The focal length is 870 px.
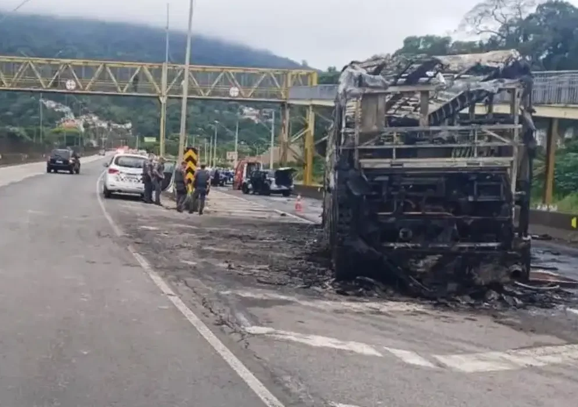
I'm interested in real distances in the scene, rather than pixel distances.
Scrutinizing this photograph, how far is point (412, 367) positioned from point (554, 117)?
88.8 feet

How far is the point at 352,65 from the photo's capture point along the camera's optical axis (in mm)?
14117

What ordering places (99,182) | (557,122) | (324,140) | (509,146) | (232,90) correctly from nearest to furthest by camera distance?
(509,146) < (324,140) < (557,122) < (99,182) < (232,90)

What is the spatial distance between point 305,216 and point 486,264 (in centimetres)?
1916

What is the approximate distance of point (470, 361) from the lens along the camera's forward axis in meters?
8.22

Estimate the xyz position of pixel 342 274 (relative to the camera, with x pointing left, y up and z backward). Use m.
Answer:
(-0.77, -1.02, -12.44)

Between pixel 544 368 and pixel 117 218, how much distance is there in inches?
629

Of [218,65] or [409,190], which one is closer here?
[409,190]

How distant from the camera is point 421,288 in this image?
11.9 m

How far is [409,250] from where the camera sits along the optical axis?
1184 cm

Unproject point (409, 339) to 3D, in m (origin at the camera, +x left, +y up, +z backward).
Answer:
(-1.26, -1.43, -9.09)

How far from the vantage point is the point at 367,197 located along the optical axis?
11914 millimetres

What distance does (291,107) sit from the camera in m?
64.2

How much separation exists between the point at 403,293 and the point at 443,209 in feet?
4.28

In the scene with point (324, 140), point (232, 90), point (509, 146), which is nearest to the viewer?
point (509, 146)

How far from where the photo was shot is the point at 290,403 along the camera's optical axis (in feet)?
21.1

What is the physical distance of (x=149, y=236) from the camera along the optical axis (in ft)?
60.6

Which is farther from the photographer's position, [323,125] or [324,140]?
[323,125]

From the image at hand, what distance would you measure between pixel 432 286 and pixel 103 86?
52360 mm

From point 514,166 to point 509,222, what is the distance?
76 cm

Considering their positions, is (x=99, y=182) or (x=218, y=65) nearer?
(x=99, y=182)

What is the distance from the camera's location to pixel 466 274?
11.9 metres

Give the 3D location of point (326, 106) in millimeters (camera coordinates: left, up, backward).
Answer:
(-2417, 6276, -55875)
